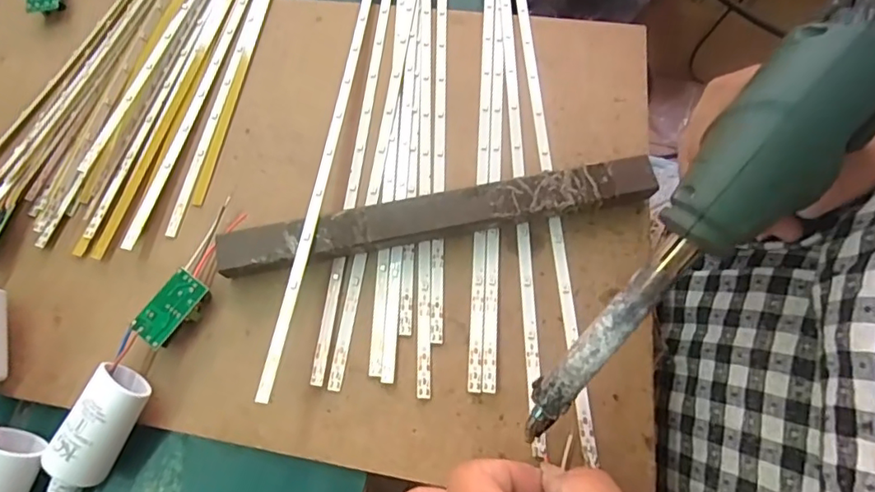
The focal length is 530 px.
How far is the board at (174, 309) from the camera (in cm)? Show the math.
Edges: (199, 279), (144, 342)
Real span ≈ 4.1 cm
Span in pixels = √((199 - 144)² + (342 - 279)²) = 84 px
Distance = focal length · real span / span in pixels = 530 · 4.1 / 84 = 25.9 cm
